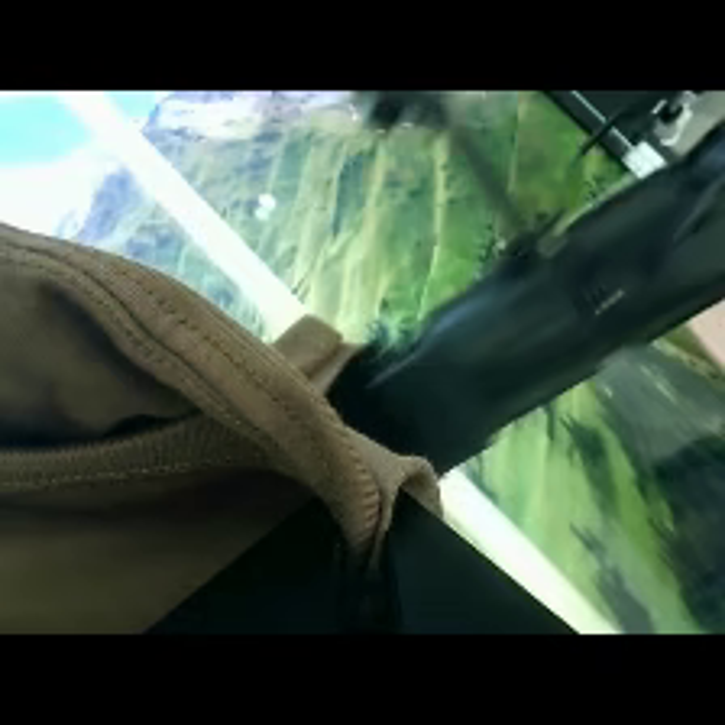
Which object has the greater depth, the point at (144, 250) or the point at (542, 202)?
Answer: point at (542, 202)
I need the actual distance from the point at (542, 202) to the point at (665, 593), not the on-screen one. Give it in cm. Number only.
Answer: 46.5
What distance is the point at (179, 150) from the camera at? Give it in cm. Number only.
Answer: 69.1
